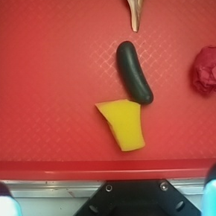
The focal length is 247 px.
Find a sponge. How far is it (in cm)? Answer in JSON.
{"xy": [123, 123], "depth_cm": 24.9}
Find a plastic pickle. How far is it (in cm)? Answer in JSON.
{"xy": [134, 71], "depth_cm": 26.0}
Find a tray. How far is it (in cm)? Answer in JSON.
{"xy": [36, 66], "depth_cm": 28.1}
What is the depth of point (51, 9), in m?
0.288
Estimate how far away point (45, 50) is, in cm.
28.3
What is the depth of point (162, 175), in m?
0.263
